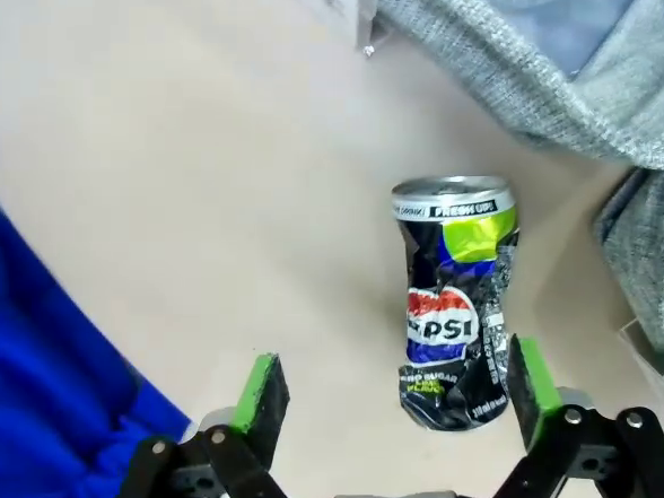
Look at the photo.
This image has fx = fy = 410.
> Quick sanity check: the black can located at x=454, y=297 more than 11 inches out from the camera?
No.
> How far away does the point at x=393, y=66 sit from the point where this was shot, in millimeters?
184 millimeters.
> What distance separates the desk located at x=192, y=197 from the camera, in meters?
0.246 meters.
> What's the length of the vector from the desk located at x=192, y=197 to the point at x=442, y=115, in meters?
0.156 meters.
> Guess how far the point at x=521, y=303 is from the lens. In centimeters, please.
21.5 centimeters.
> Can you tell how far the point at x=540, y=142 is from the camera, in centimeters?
17.7 centimeters.
